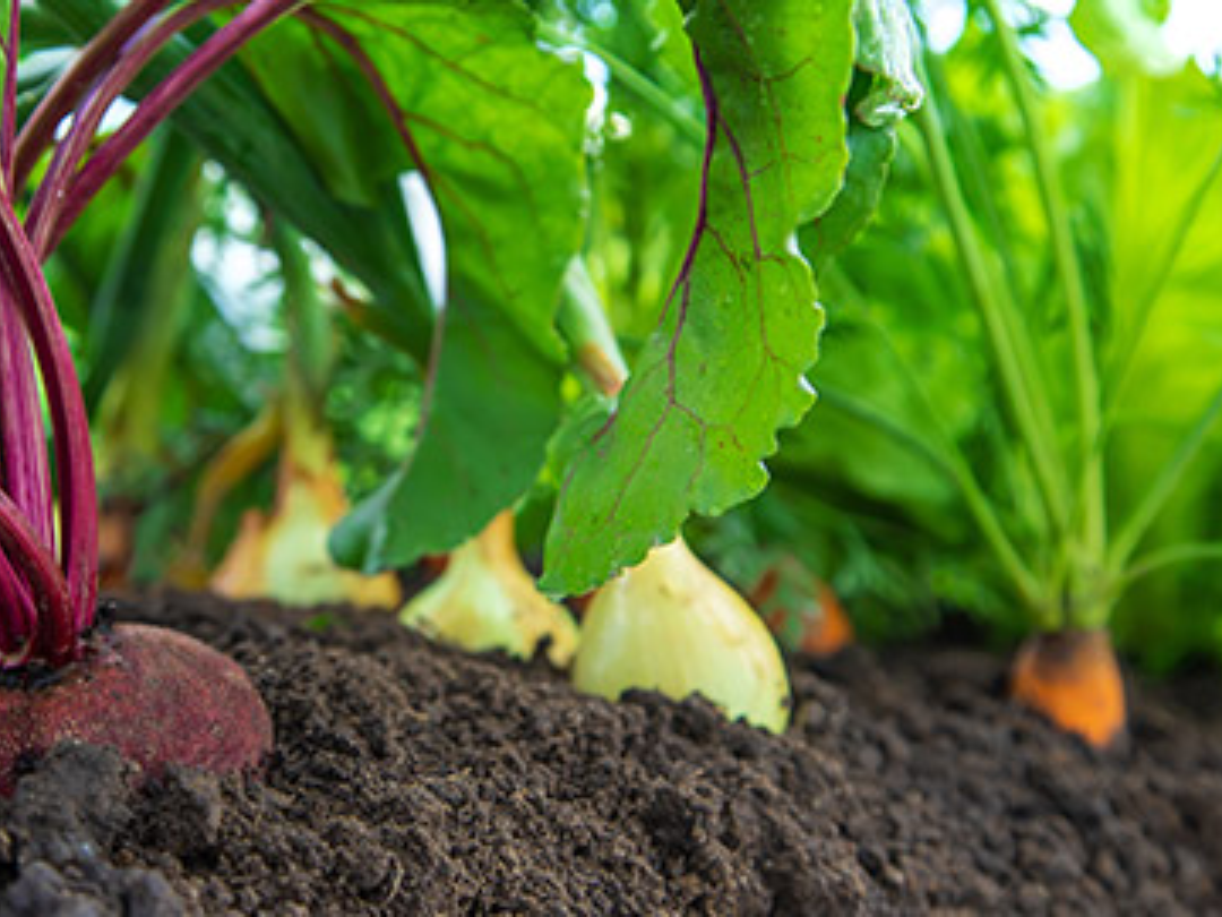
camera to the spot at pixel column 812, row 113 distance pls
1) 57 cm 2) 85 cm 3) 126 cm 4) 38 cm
4) 38 cm
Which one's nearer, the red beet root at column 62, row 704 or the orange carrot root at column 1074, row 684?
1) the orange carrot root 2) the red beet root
2) the red beet root
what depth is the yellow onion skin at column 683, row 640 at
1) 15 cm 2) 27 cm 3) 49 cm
3) 49 cm
